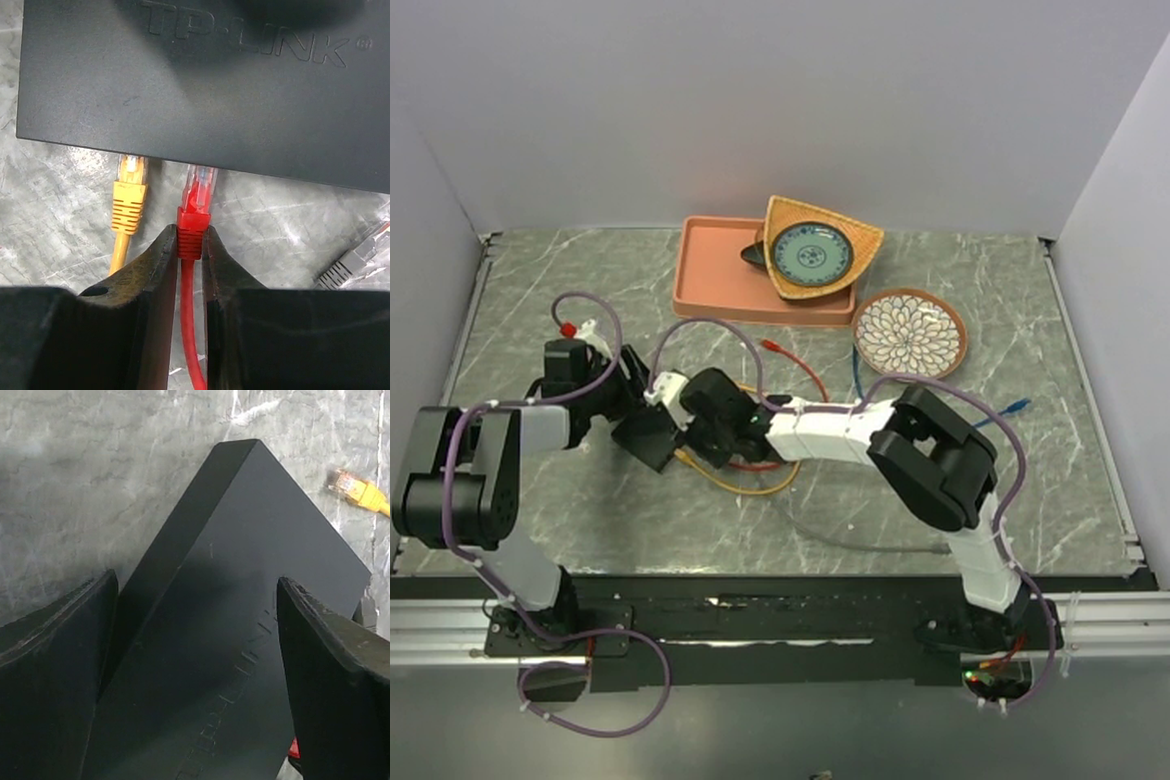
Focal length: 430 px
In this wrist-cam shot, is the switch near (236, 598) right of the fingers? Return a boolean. true
